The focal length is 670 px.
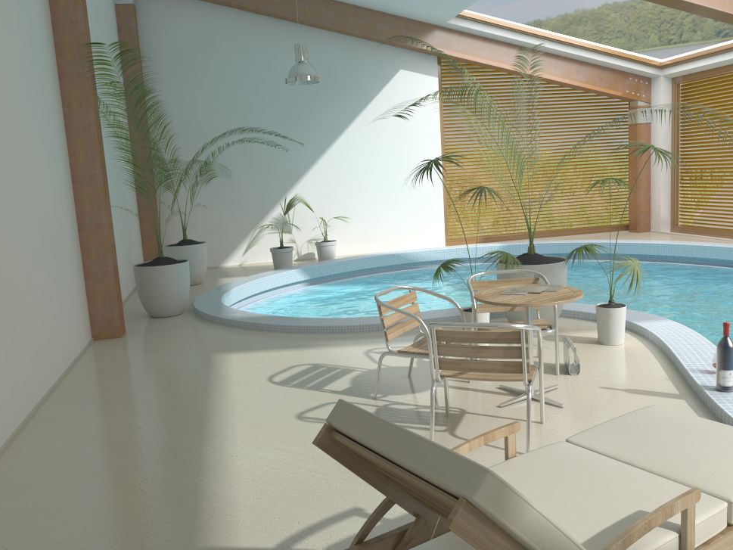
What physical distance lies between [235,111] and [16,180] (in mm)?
7504

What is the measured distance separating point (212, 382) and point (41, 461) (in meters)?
1.56

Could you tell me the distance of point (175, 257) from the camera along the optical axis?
1024cm

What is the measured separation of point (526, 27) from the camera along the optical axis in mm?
12289

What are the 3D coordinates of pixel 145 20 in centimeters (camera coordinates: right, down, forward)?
(-384, -443, 1162)

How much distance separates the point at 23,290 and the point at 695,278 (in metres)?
8.88

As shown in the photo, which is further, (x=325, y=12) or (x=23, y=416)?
(x=325, y=12)

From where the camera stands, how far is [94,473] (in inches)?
148

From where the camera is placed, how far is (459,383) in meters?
4.93

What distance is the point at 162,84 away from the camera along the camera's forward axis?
11817mm

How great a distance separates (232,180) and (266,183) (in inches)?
24.5

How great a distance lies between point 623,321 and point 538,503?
3775 mm

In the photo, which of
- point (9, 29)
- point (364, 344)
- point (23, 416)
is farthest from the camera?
point (364, 344)

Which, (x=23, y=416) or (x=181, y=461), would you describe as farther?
(x=23, y=416)

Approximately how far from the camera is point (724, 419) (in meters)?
3.91

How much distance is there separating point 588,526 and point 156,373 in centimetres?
437

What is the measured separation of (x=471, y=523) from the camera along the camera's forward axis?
1.60 metres

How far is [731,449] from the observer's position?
257 cm

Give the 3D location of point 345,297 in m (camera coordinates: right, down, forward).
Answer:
(-0.32, 0.34, 10.04)

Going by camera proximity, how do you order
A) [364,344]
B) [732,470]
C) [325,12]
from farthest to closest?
[325,12] > [364,344] > [732,470]

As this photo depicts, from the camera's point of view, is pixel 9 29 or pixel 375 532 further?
pixel 9 29

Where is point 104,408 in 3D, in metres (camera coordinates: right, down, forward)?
(-1.90, 0.97, 4.85)

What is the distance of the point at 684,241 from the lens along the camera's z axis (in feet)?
37.4
